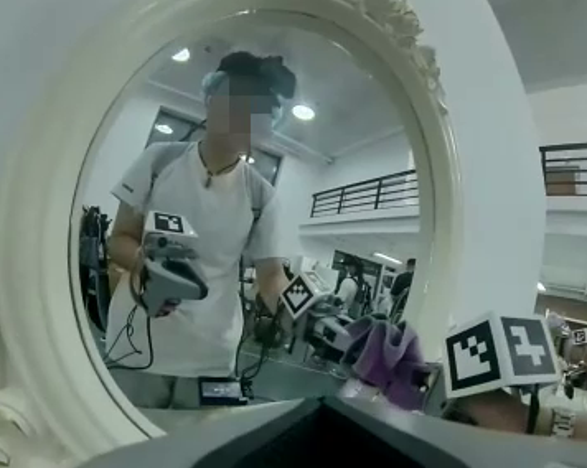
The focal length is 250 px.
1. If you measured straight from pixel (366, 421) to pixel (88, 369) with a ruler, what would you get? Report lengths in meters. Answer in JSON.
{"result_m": 0.21}
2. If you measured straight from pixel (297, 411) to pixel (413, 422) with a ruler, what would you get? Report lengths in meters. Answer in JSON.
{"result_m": 0.05}
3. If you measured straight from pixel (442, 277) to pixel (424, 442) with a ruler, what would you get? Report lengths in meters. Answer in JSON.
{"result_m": 0.38}
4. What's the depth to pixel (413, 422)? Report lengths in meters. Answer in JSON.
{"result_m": 0.07}
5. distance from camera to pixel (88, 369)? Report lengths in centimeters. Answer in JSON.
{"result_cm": 15}
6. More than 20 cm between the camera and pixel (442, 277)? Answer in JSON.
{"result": true}
